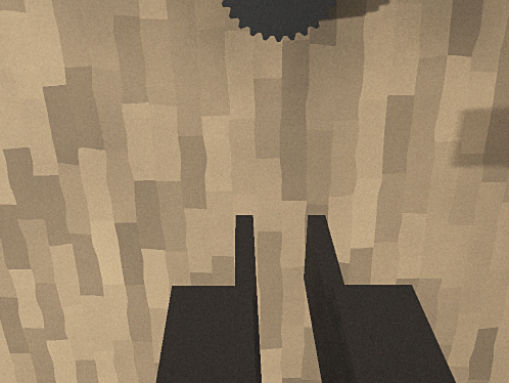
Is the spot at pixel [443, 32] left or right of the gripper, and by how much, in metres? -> 0.051 metres right
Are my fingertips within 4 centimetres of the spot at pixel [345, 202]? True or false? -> false
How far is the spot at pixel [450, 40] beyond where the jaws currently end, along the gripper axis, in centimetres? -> approx. 5.0 centimetres
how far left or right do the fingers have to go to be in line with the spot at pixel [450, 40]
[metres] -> 0.053 metres right
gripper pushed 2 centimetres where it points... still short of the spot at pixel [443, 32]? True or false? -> true
